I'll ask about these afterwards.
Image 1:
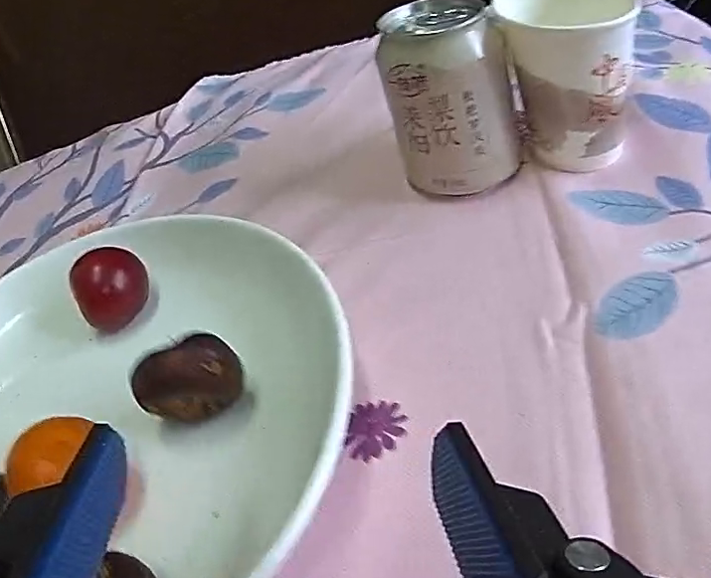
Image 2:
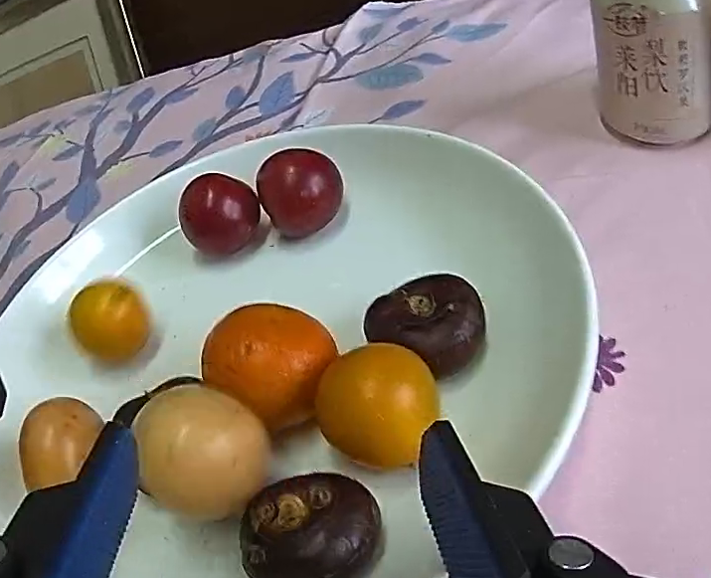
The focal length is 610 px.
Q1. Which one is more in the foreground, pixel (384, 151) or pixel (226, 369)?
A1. Pixel (226, 369).

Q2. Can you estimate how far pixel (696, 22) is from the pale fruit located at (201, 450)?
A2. About 27.2 centimetres.

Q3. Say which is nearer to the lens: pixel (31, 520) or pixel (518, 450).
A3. Pixel (31, 520).

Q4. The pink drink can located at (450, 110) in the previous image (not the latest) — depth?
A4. About 27.7 centimetres.

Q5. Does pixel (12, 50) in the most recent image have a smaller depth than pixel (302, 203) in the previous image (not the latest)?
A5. No.

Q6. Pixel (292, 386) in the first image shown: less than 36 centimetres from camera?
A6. Yes.

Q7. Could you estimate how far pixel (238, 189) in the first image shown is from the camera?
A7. About 36.7 centimetres.

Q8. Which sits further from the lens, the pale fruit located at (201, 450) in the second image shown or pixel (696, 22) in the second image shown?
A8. Pixel (696, 22) in the second image shown.

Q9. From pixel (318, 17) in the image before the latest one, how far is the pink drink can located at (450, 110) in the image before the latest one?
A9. About 80.6 centimetres.

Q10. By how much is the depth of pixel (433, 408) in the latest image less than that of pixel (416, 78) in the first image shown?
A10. 9.0 centimetres.

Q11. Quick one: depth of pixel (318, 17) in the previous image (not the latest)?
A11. About 98.0 centimetres.

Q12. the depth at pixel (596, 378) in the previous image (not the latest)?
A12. About 21.0 centimetres.

